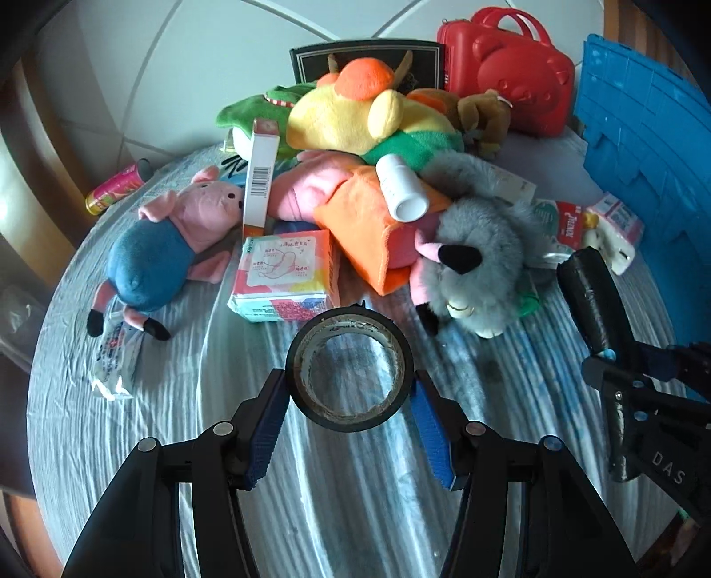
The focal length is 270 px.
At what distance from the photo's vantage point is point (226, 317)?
0.241 meters

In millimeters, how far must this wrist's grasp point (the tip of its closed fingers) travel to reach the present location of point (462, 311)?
93

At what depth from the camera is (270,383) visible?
0.101 meters

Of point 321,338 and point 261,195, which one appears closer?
point 321,338

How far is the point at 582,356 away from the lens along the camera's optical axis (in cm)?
18.3

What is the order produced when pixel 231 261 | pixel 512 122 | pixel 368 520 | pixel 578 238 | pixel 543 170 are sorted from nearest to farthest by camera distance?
pixel 368 520, pixel 578 238, pixel 231 261, pixel 543 170, pixel 512 122

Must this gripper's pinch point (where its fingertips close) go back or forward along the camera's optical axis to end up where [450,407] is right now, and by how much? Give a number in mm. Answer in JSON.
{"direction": "back", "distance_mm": 43}

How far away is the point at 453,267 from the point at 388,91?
0.476 feet

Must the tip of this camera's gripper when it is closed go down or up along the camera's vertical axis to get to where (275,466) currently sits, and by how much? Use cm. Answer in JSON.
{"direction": "down", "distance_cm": 8.5}

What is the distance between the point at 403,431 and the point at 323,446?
58 mm

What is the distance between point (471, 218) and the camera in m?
0.164

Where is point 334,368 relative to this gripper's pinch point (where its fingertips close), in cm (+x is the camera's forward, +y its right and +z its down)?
(7.8, -1.2, 1.5)

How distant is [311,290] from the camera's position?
7.89 inches

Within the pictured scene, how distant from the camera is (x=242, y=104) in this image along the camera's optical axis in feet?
0.894

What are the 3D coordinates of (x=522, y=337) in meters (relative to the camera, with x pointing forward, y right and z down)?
(0.203, 0.150, 0.029)

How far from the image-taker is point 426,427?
90 mm

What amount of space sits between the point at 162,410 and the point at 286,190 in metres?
0.244

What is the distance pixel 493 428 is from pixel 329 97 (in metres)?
0.289

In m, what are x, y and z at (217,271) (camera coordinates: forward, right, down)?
(0.267, -0.142, -0.034)

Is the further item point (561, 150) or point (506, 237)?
point (561, 150)

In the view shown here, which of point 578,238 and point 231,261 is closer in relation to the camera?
point 578,238

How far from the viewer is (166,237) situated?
0.223 m

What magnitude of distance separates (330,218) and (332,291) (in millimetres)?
64

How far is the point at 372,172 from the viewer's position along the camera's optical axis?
207 mm

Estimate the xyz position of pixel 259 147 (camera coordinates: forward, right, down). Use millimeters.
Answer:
(190, -74, -128)

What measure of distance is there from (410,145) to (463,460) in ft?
0.741

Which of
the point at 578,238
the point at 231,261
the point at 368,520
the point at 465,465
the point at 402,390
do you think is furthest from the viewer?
the point at 231,261
